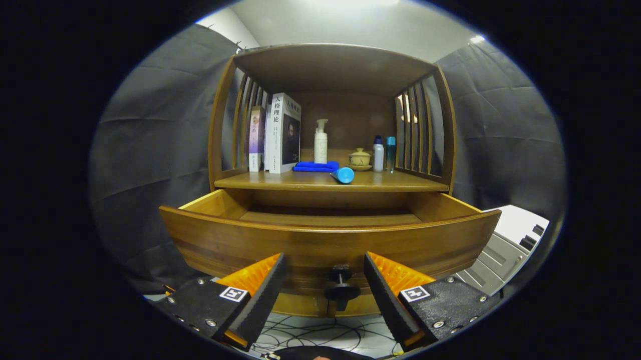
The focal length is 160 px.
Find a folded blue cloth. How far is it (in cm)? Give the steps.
Pixel: (315, 166)
Opposite edges: (294, 166), (339, 166)
Size in pixels = 339 - 294 = 45 px
Real size ≈ 13.9 cm
Distance from the camera = focal length × real size / size in pixels = 160 × 13.9 / 45 = 49.4 cm
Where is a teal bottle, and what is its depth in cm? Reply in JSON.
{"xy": [390, 154], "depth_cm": 53.9}
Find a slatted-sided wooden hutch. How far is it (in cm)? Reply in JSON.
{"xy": [330, 65], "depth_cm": 34.9}
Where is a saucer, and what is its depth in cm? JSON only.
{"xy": [360, 168], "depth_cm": 52.3}
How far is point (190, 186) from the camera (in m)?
0.707
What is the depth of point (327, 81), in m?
0.473
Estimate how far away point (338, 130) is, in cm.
61.7
